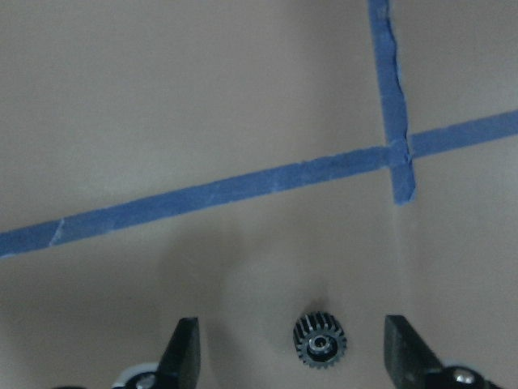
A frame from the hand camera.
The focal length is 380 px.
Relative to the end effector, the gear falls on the right.
